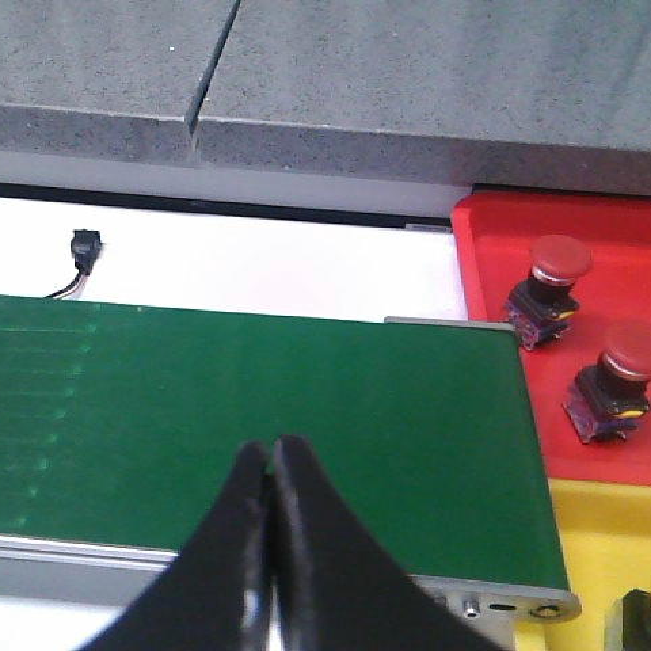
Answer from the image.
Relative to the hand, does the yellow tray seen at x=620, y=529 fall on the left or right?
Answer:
The yellow tray seen at x=620, y=529 lies to the gripper's right.
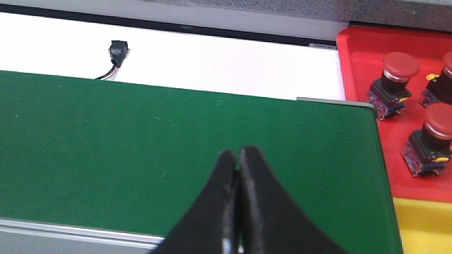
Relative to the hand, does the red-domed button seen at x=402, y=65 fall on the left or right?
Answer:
The red-domed button seen at x=402, y=65 lies to the gripper's right.
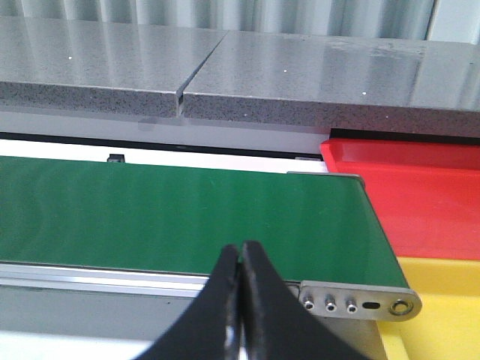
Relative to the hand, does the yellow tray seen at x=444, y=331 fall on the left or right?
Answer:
The yellow tray seen at x=444, y=331 lies to the gripper's right.
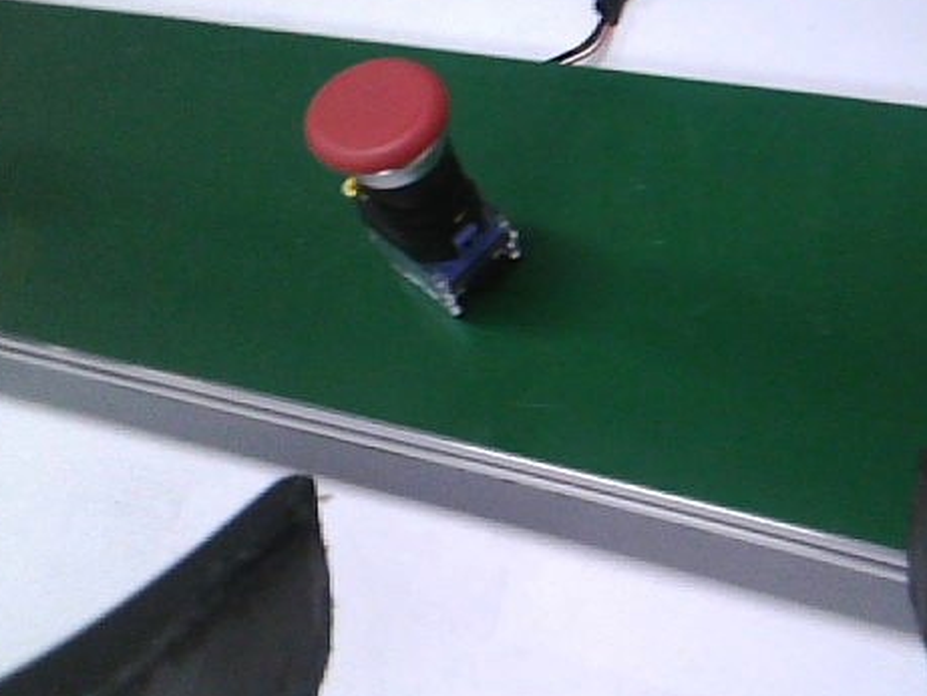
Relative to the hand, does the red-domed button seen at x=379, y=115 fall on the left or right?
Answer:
The red-domed button seen at x=379, y=115 lies to the gripper's left.
